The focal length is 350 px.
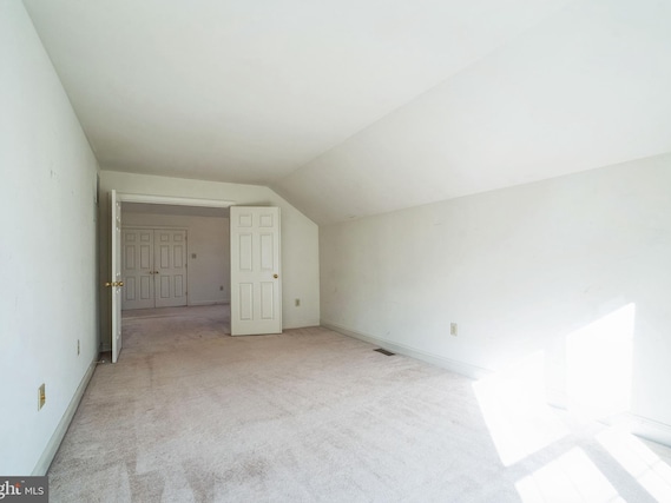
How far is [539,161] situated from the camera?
2.66 metres

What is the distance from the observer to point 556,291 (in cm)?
268

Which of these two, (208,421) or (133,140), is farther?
(133,140)

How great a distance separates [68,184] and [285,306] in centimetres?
377

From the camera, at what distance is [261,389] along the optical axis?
317 cm

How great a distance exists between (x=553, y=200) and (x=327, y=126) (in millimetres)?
2057

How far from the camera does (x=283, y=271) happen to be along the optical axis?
608 cm

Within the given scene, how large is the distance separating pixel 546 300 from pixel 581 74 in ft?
5.35

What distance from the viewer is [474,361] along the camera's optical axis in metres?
3.34

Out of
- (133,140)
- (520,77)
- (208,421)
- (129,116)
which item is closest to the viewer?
(520,77)

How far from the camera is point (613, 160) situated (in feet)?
7.63

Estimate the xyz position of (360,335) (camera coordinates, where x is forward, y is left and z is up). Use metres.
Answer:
(5.09, -0.37, -1.22)

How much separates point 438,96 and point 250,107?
59.5 inches

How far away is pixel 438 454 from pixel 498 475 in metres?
0.33

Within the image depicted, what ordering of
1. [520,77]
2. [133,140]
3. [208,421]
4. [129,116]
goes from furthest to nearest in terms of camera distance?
[133,140] → [129,116] → [208,421] → [520,77]

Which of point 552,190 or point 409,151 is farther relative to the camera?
point 409,151

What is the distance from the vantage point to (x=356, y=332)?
5.18 meters

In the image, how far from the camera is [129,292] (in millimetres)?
8666

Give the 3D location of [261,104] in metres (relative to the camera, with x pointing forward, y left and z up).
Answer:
(2.88, 0.60, 1.20)

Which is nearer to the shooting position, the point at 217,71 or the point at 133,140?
the point at 217,71

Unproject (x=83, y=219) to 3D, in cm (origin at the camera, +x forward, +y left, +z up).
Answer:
(337, 238, 30)

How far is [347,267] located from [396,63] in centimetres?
355

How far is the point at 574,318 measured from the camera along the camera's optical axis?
255cm
